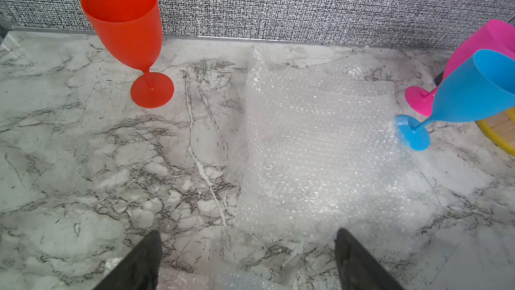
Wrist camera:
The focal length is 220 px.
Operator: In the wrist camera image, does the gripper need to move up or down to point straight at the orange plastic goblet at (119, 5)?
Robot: up
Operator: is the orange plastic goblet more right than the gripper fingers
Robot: no
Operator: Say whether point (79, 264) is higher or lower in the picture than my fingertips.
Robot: lower
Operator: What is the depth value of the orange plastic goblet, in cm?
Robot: approx. 28.3 centimeters
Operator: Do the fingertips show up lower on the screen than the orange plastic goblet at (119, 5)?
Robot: yes
